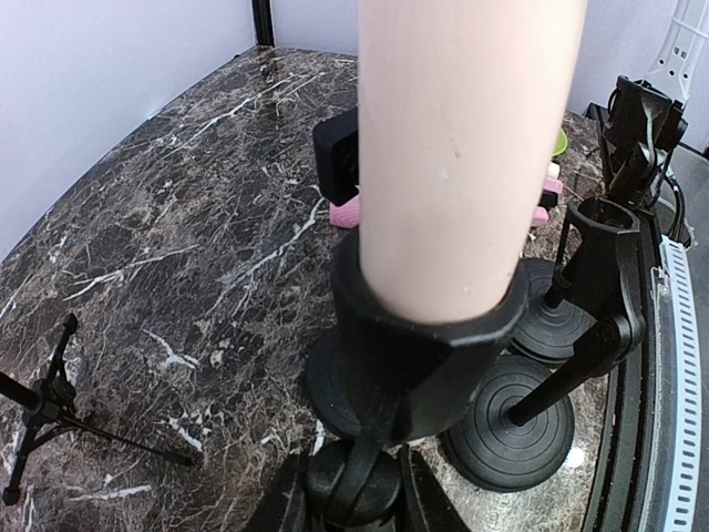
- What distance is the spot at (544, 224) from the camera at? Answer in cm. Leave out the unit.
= 38.8
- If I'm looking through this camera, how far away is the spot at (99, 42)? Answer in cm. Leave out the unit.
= 42.3
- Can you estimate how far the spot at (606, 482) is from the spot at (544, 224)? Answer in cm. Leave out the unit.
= 27.8
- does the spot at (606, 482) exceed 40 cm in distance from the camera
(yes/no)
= No
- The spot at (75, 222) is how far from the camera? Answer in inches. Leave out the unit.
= 16.1
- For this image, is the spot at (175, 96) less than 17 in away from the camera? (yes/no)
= No
